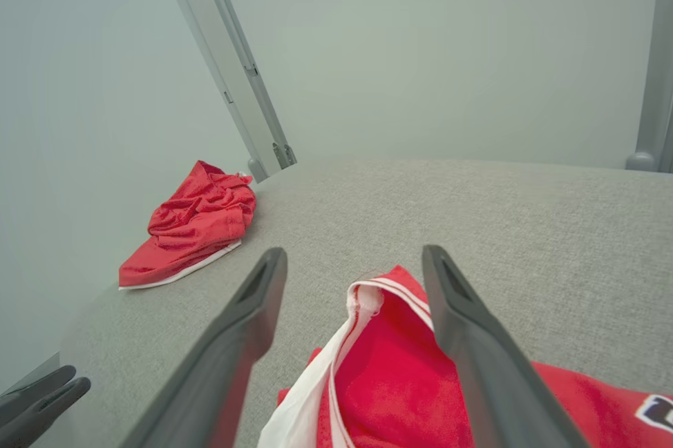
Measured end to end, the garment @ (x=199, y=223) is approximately 196 mm.
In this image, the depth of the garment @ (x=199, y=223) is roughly 408 mm.
